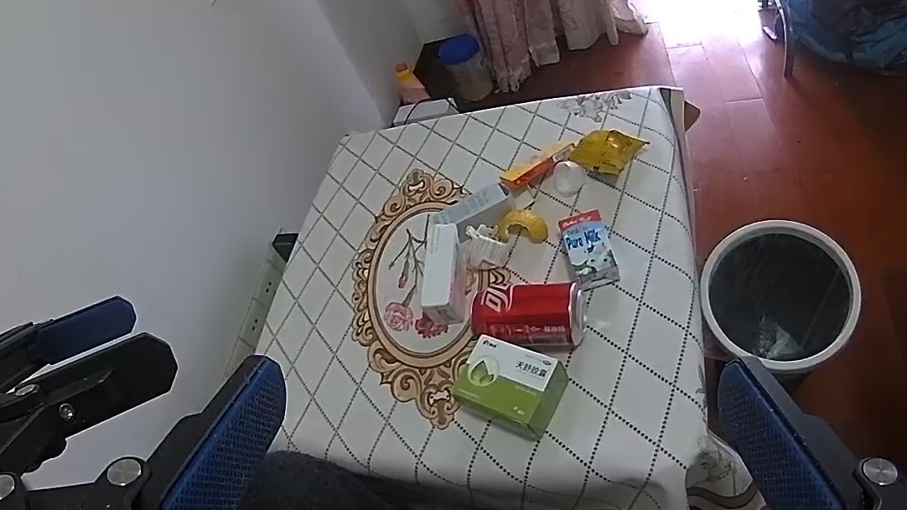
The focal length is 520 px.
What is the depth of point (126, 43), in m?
0.649
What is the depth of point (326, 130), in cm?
120.9
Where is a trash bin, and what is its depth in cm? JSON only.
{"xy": [779, 283], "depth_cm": 77.2}
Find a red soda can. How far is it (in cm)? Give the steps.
Position in the image: (541, 316)
Endpoints: (470, 315), (583, 315)
Size in the image = 583 - 470 = 113 px
Real size ≈ 11.3 cm
Distance = focal length · real size / size in the image = 520 · 11.3 / 113 = 52.0 cm
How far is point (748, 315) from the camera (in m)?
0.821
